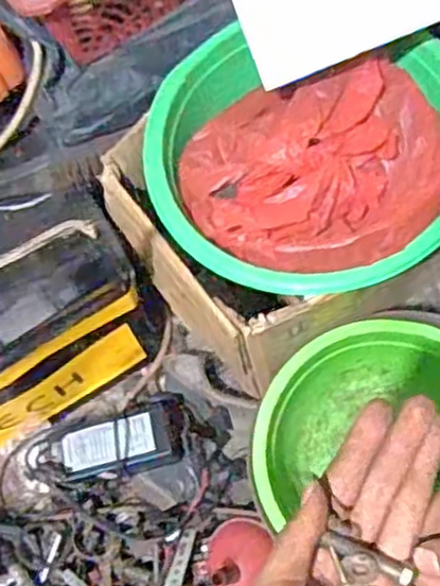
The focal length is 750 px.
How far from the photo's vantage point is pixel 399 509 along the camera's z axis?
1.100ft

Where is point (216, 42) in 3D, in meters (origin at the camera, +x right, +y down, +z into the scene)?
(0.000, -0.206, 0.658)

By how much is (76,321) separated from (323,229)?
0.769 feet

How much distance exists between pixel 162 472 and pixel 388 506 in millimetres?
390

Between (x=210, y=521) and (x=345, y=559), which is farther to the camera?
(x=210, y=521)

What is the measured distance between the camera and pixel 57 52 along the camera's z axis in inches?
25.85

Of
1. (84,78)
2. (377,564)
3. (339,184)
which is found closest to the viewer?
(377,564)

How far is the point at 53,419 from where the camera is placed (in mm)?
747

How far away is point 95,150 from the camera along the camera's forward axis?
26.69 inches

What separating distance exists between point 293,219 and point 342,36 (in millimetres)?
155

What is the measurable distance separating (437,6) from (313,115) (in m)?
0.13

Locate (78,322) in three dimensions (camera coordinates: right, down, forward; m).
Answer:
(-0.123, 0.028, 0.677)

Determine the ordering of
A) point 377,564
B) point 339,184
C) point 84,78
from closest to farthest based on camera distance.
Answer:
point 377,564, point 339,184, point 84,78

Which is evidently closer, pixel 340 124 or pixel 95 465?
pixel 340 124

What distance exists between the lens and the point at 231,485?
70.3cm

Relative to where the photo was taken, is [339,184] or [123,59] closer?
[339,184]

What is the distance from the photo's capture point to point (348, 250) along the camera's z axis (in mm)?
563

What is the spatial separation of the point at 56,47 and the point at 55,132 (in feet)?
0.22

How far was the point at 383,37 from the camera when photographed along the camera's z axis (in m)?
0.61

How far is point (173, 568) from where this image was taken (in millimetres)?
656

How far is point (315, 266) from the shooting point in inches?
22.38

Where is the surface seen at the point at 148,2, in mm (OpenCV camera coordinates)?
(-55, -234, 653)

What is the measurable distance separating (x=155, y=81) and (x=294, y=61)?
0.12 metres
